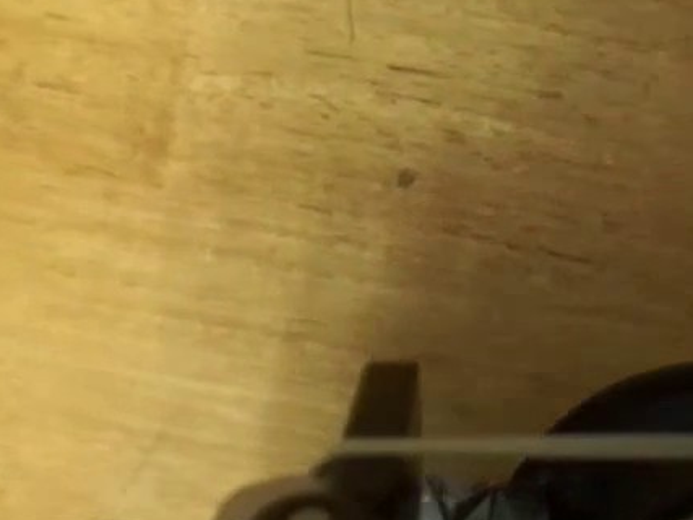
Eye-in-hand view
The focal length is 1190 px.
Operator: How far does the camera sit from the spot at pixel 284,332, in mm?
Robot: Maybe 265 mm.
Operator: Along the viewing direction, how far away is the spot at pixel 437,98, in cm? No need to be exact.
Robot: It's about 26 cm away.
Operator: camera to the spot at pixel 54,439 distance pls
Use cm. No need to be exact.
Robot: I'd estimate 27 cm.
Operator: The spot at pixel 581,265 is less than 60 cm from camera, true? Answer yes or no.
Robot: yes
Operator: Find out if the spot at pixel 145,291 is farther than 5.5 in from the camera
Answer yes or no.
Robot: yes
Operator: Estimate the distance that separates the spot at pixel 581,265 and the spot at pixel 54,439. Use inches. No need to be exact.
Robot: Around 5 in.
